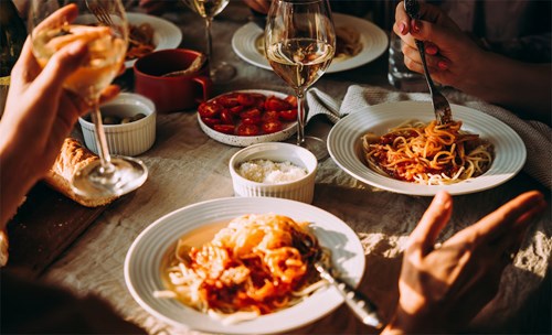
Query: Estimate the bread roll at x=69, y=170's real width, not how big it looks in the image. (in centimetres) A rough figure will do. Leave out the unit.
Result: 8
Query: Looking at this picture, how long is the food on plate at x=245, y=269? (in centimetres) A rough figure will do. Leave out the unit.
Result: 19
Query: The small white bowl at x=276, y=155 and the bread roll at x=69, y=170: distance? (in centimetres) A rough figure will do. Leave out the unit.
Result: 26
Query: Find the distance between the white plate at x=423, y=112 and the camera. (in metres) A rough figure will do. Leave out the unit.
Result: 1.39
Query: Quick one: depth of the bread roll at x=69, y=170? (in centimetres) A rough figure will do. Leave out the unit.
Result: 124
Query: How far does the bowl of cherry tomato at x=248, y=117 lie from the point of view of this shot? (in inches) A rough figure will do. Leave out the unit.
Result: 56
